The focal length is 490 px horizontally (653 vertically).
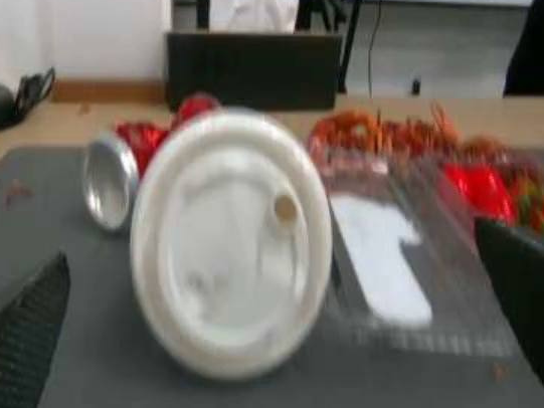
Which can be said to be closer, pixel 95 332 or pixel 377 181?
pixel 95 332

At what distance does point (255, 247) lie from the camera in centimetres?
21.0

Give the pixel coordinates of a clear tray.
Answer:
(390, 274)

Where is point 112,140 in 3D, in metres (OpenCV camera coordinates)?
(-0.107, -0.031, 0.317)

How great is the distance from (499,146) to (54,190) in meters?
0.388

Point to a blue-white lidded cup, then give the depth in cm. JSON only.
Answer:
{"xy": [231, 243], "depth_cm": 20.8}

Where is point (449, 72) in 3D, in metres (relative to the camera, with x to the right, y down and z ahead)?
(1.034, -0.576, 3.001)

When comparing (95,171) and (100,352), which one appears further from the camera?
(95,171)

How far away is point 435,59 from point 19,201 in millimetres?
2889

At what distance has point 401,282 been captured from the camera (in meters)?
0.282

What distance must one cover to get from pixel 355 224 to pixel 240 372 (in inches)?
5.61

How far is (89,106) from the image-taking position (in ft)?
2.093

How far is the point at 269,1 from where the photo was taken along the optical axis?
67.0 centimetres

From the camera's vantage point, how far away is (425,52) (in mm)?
2926

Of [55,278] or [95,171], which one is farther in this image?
[95,171]

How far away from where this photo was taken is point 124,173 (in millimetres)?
314

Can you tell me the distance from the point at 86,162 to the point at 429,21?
283.6 centimetres

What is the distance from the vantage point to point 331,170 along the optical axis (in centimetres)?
39.8

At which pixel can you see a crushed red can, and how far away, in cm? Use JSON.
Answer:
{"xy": [113, 173], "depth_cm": 32.1}

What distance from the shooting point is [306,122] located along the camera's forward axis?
632mm
